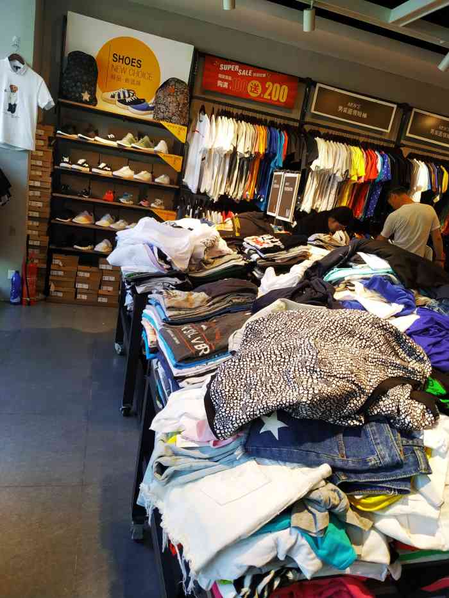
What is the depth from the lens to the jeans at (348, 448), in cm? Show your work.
Opposite edges: (244, 446), (428, 463)
Physical size parallel to the image plane ~ 43.2 cm
Size in pixels = sqrt((428 - 244)**2 + (463 - 446)**2) = 185 px
Focal length ~ 420 px
Distance = focal length * physical size / size in pixels = 420 * 43.2 / 185 = 98.1 cm
